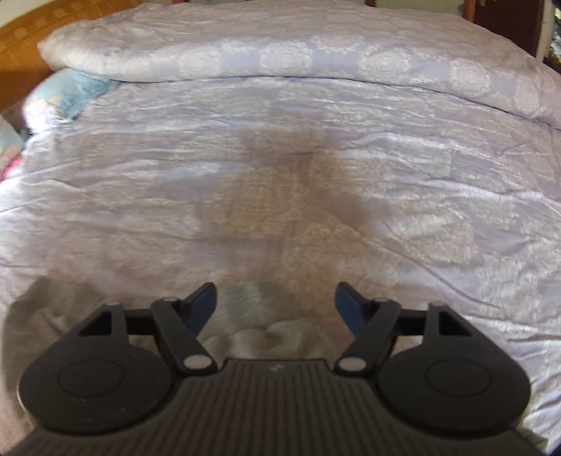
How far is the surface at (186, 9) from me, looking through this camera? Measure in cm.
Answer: Estimated at 90.7cm.
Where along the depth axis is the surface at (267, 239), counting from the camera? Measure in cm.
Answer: About 25.0cm.
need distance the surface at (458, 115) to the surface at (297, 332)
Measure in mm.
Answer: approx 487mm
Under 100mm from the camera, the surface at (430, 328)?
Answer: Yep
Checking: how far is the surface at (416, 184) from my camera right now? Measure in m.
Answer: The depth is 0.280m.
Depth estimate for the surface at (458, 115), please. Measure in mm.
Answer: Looks like 380mm.
